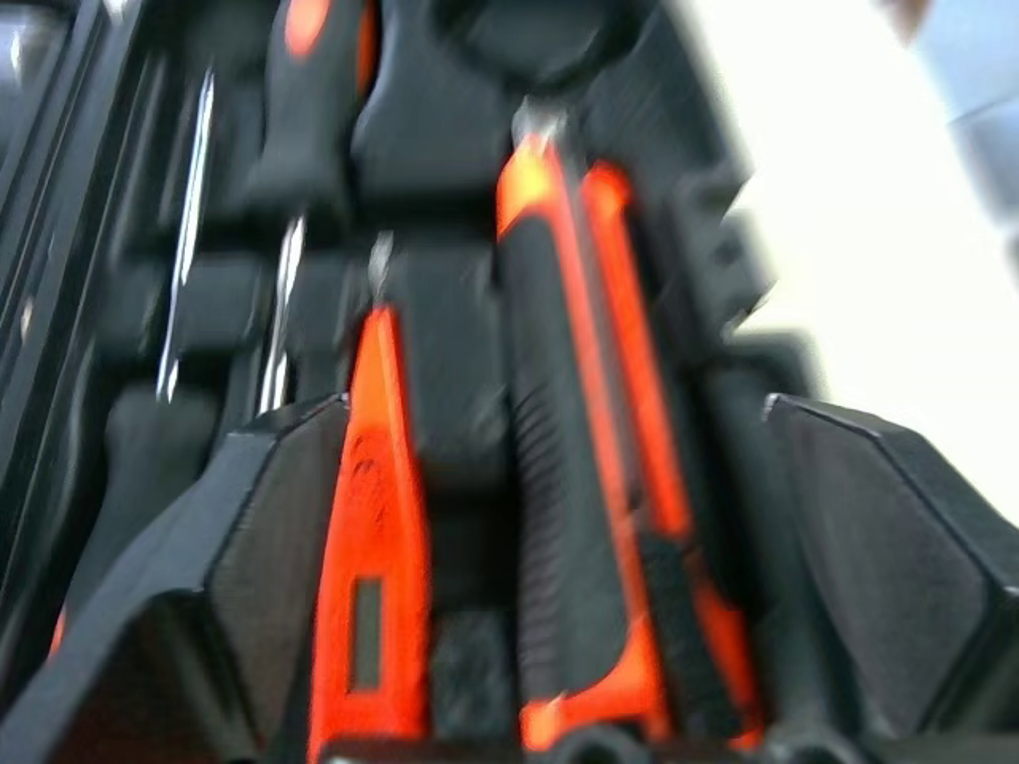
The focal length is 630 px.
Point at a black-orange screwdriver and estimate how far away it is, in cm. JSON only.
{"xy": [602, 484], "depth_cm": 10.4}
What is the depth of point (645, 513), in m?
0.102
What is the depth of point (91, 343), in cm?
13.0
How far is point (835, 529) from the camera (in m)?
0.080
